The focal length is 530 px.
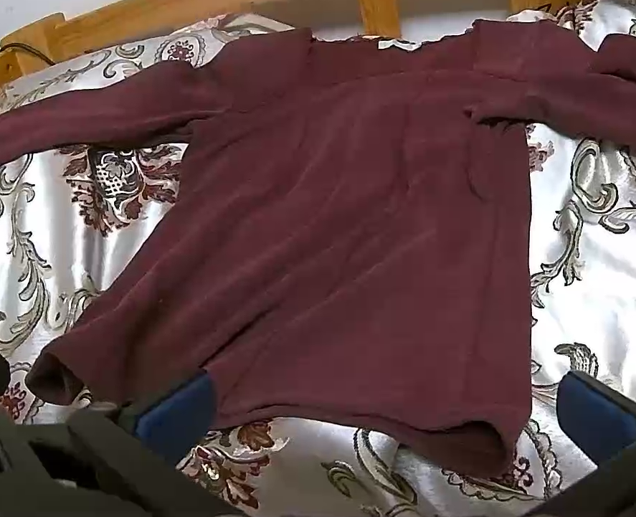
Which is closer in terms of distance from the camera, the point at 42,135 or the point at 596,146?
the point at 596,146

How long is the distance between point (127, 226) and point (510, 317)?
363 millimetres

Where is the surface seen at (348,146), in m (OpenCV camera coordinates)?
(0.027, -0.104, 0.487)

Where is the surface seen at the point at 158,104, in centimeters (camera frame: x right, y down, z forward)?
(-18.1, -16.9, 55.8)

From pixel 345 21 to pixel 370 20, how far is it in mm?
36

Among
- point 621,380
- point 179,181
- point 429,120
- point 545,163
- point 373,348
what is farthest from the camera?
point 179,181

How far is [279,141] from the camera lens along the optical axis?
541 mm

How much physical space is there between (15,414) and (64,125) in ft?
1.050

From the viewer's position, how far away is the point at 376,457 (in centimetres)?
23.7

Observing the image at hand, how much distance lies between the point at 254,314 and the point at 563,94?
12.52 inches

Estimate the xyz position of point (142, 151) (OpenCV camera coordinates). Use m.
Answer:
(-0.195, -0.115, 0.553)

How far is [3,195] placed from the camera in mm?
487

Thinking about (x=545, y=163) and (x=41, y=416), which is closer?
(x=41, y=416)

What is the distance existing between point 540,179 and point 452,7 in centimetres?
34.0

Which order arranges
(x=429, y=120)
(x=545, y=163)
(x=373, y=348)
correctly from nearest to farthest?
1. (x=373, y=348)
2. (x=545, y=163)
3. (x=429, y=120)

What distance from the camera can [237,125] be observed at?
0.564m

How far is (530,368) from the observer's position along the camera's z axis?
0.924 feet

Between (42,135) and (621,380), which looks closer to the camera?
(621,380)

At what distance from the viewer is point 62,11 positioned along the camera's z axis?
0.755m

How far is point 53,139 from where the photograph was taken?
20.13 inches

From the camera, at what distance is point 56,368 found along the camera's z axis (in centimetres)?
32.8

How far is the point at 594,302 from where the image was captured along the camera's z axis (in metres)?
0.310

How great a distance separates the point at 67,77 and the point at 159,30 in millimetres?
165
